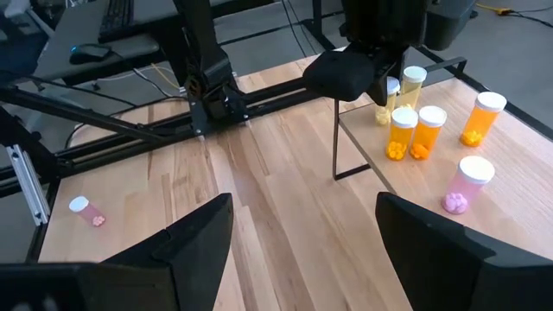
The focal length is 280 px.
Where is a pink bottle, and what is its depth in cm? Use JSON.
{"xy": [475, 174], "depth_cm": 23.8}
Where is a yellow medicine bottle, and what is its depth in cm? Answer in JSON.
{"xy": [490, 103], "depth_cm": 29.1}
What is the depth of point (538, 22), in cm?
235.8
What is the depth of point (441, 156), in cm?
32.5
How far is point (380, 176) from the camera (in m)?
0.323
